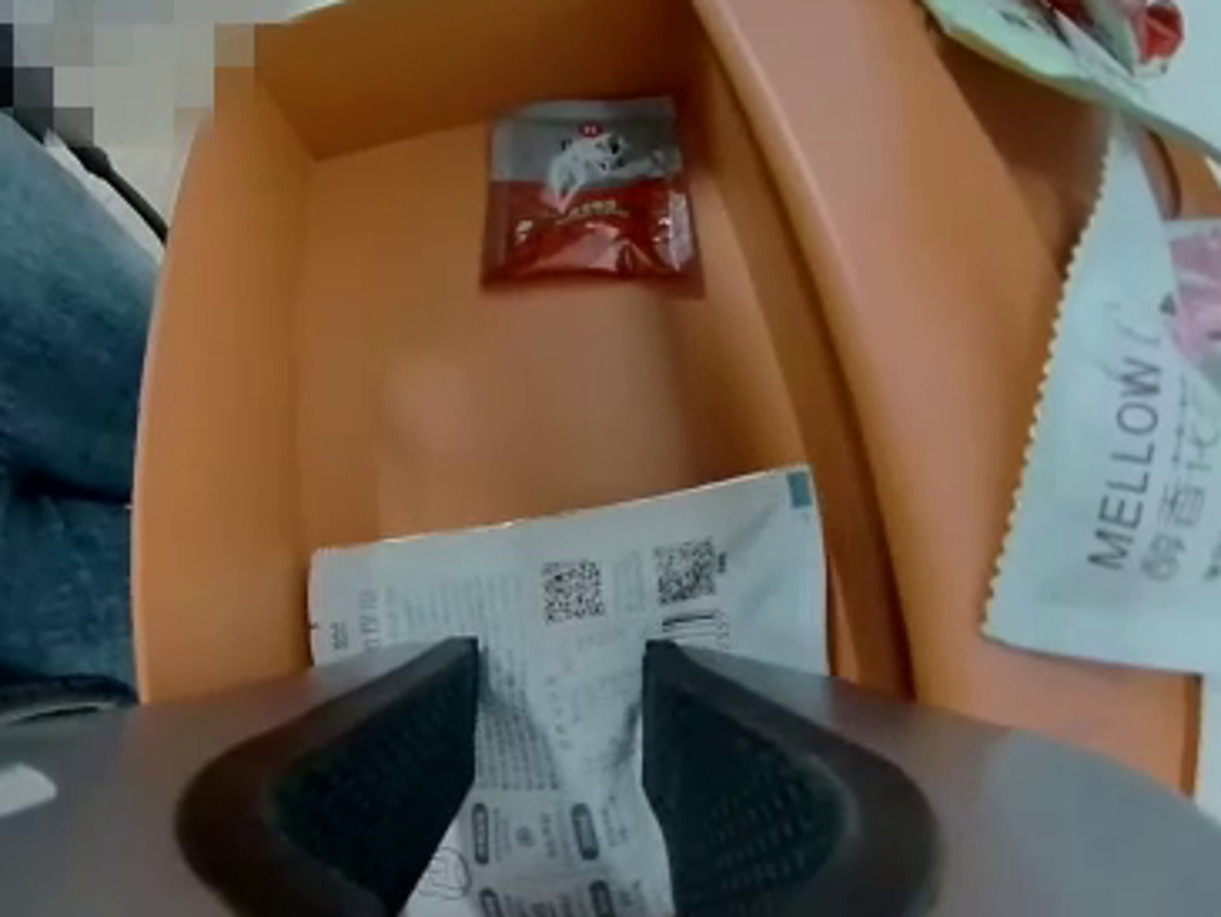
How much jaw opening does the small red packet at (x=593, y=195) require?
Approximately 0.058 meters

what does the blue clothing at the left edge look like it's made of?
Denim

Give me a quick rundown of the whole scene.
Dark gripper jaws are at a white printed packet in an orange compartment, with a smaller red and silver packet lying further back. More packets sit to the right, including a pale one reading MELLOW. Blue denim shows at the left edge, and the top-left corner is pixelated.

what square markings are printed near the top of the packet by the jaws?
Two QR codes

